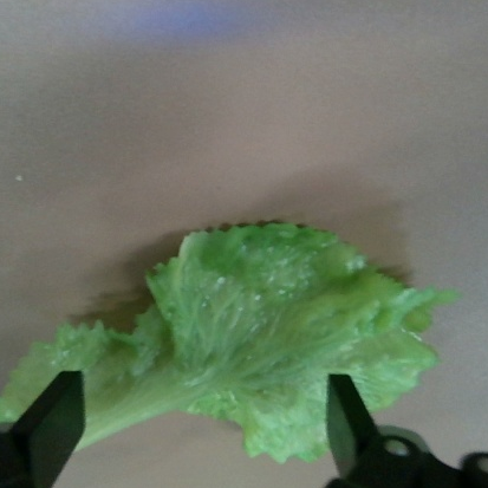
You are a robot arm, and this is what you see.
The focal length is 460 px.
> Would the gripper have to move left or right to meet the lettuce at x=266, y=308?
right
> Say the depth of the lettuce. [cm] Roughly is fine.
16
> how far is the lettuce off the gripper line vertically in the hand cam
[cm] Roughly is fine.
3 up
